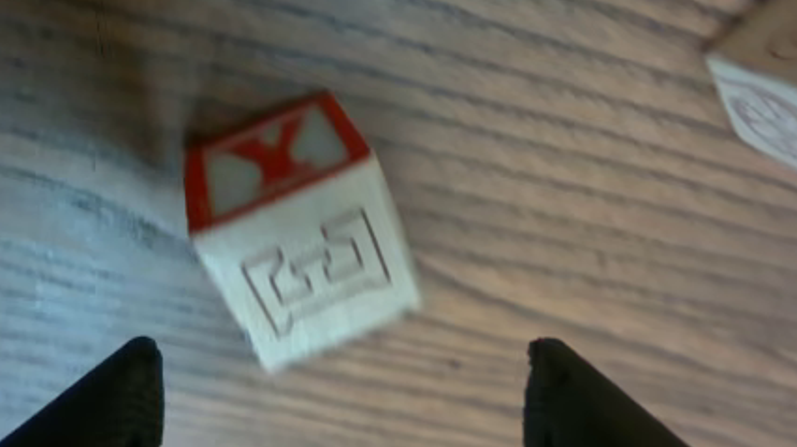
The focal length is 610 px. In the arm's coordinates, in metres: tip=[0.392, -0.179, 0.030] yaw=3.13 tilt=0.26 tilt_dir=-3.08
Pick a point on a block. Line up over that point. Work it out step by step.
Block: at (294, 223)
Spot straight below the gripper: (324, 351)
Gap right in the picture: about -0.004 m
Gap up in the picture: about 0.025 m
Picture right, in the arm's axes = (cos(yaw), sin(yaw)) = (cos(3.13), sin(3.13)) = (-1.000, 0.012)
Picture up, in the arm's axes = (-sin(yaw), cos(yaw)) = (-0.012, -1.000)
Move = gap right * picture right + gap up * picture up = -0.004 * (-1.000, 0.012) + 0.025 * (-0.012, -1.000) = (0.004, -0.025) m
New position = tip + move = (0.392, -0.179) + (0.004, -0.025) = (0.396, -0.204) m
Length of the move = sqrt(0.004^2 + (-0.025)^2) = 0.025 m
Lined up before moving (within 0.02 m)? 0.025 >= 0.02, so no
